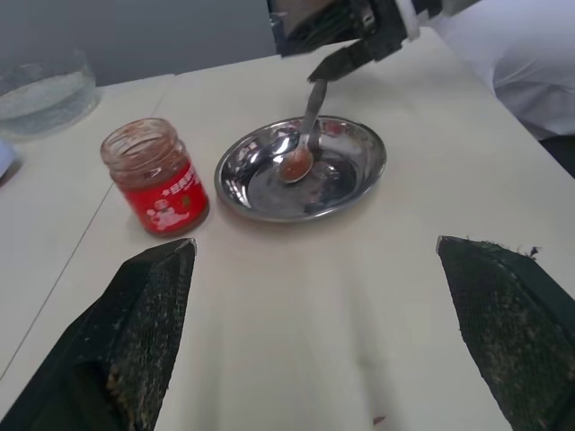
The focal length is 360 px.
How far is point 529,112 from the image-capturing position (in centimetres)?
62.3

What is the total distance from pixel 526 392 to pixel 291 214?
0.709 ft

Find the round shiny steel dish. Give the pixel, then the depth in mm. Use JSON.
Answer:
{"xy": [350, 175], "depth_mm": 292}

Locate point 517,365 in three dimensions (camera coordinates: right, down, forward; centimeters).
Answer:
(4.5, 2.9, 6.9)

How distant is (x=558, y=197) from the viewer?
0.794ft

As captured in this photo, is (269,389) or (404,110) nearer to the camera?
(269,389)

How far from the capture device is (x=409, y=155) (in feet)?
0.999

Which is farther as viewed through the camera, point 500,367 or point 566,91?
point 566,91

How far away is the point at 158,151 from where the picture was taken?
0.244m

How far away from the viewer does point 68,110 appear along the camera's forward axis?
0.500 metres

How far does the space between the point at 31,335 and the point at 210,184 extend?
17.8cm

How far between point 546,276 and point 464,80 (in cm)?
37.8

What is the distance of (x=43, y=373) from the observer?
0.055 m

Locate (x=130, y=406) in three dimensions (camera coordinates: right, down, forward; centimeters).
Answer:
(-2.7, 3.2, 6.0)

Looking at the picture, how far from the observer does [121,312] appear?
62 mm

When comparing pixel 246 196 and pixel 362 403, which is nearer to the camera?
pixel 362 403

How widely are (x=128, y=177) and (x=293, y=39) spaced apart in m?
0.165

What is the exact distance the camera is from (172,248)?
0.085 m
